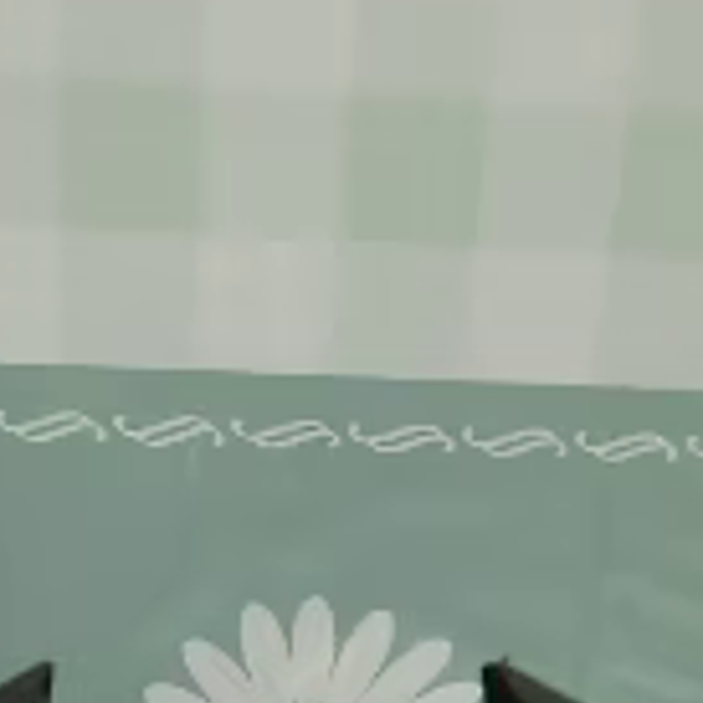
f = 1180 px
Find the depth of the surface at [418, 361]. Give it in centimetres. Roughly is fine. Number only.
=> 36
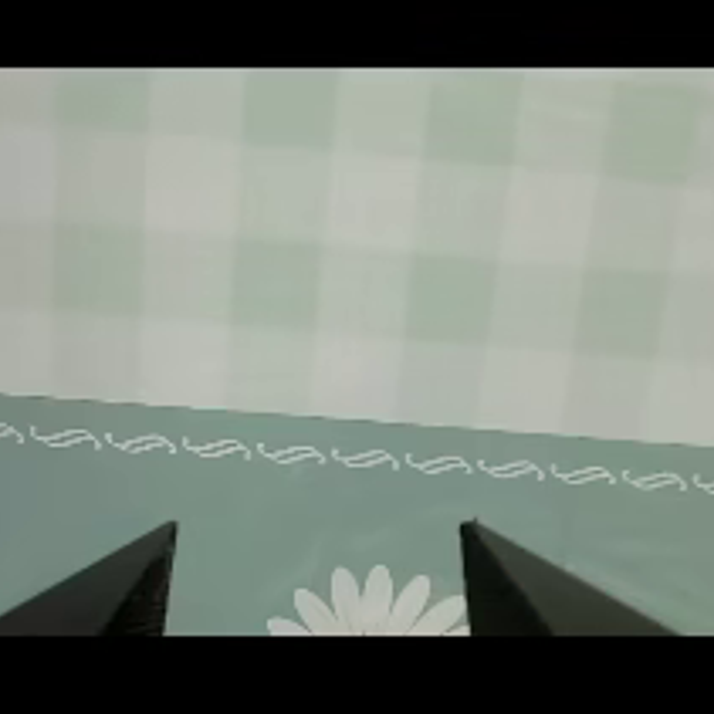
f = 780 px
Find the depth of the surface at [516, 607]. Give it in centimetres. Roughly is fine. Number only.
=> 16
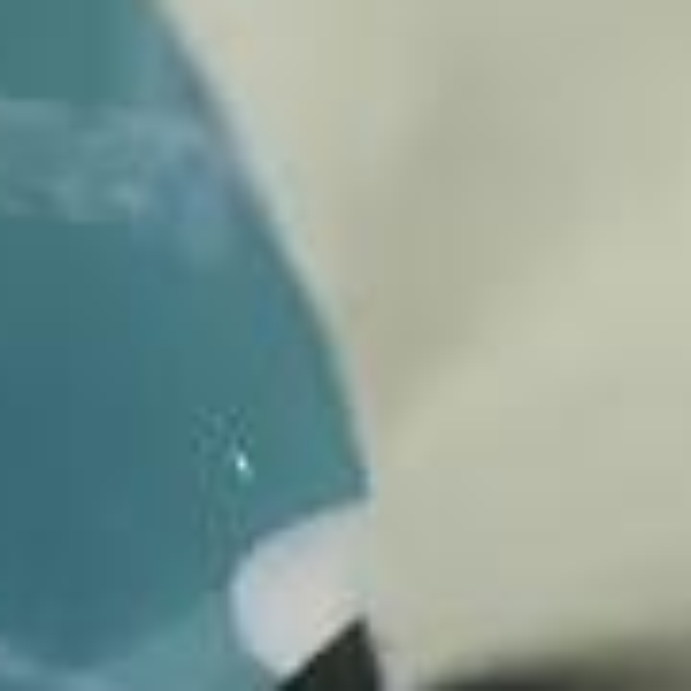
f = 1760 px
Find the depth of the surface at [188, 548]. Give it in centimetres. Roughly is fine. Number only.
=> 30
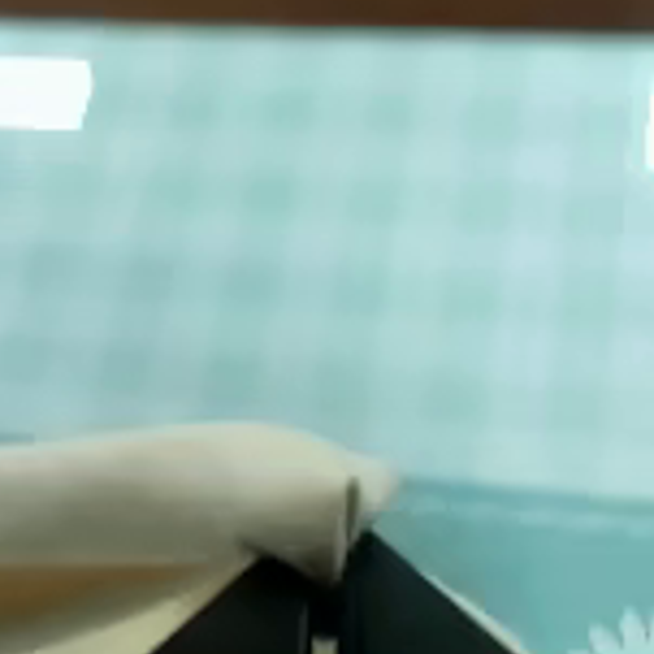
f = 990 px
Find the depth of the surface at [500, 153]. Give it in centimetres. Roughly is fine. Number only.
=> 73
